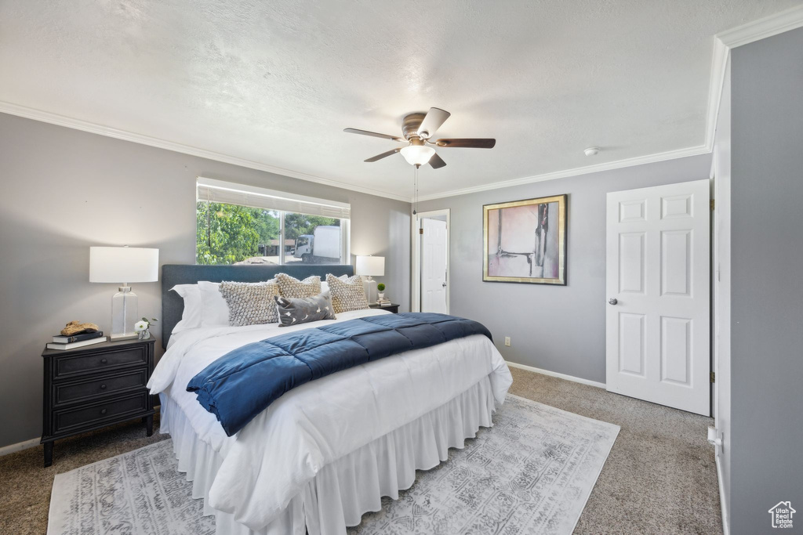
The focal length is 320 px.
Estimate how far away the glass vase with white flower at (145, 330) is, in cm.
253.3
